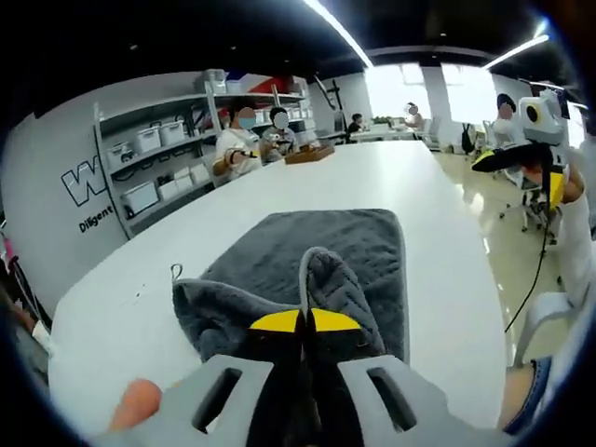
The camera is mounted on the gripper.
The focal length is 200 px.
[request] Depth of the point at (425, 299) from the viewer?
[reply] Looking through the camera, the point at (425, 299) is about 19cm away.
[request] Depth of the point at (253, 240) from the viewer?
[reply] Looking through the camera, the point at (253, 240) is about 41cm away.
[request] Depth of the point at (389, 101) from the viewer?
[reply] Looking through the camera, the point at (389, 101) is about 452cm away.
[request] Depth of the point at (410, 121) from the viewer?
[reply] Looking through the camera, the point at (410, 121) is about 345cm away.
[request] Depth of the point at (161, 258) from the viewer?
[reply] Looking through the camera, the point at (161, 258) is about 44cm away.
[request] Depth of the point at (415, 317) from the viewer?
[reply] Looking through the camera, the point at (415, 317) is about 18cm away.
